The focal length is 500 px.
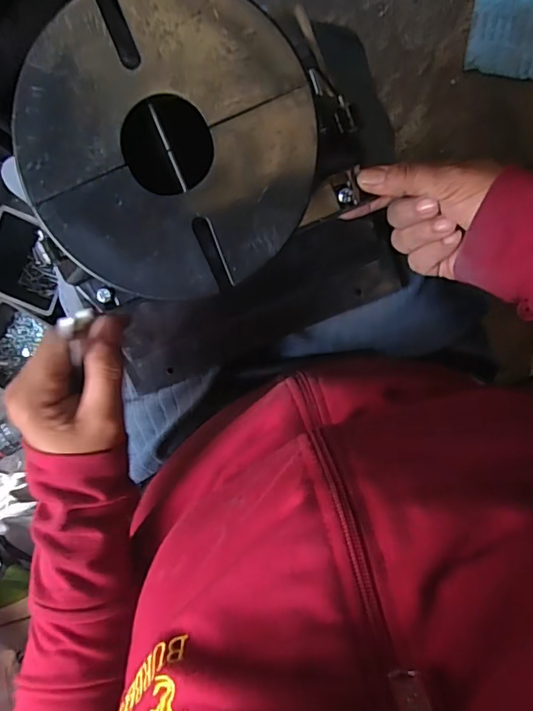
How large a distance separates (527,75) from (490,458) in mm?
852

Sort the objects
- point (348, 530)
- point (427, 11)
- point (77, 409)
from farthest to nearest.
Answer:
point (427, 11)
point (77, 409)
point (348, 530)

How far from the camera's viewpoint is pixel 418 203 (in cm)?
34.0

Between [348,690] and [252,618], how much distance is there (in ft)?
0.148

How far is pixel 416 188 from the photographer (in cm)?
32.8

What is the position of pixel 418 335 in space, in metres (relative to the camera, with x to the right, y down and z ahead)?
(0.130, -0.017, 0.434)

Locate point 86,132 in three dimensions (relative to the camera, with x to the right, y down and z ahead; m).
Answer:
(-0.070, -0.086, 0.198)

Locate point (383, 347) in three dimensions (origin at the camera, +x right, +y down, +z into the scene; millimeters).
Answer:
(101, -6, 434)

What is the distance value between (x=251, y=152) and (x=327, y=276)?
223 mm

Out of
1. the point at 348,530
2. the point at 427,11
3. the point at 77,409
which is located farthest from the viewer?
the point at 427,11

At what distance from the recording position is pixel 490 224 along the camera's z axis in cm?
31.4

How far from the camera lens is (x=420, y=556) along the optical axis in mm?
187

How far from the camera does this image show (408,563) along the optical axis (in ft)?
0.613

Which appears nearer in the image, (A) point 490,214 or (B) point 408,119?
(A) point 490,214

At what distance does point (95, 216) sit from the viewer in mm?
204

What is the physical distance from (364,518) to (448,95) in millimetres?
861

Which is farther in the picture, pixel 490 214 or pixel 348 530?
pixel 490 214

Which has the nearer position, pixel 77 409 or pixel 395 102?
pixel 77 409

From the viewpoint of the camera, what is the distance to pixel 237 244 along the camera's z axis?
0.681ft

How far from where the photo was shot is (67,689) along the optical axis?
0.306 m

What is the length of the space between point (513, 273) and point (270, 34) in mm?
210

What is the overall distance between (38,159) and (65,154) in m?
0.011

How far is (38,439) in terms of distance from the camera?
0.967 ft
